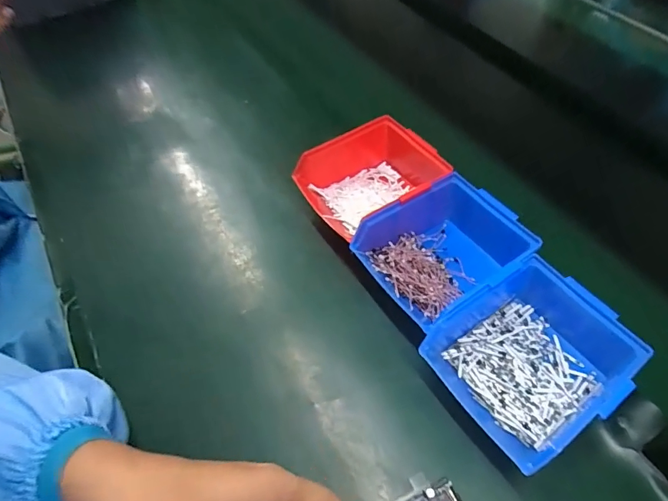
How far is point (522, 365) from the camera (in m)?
0.318
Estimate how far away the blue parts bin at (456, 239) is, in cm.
40.5
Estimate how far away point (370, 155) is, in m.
0.435
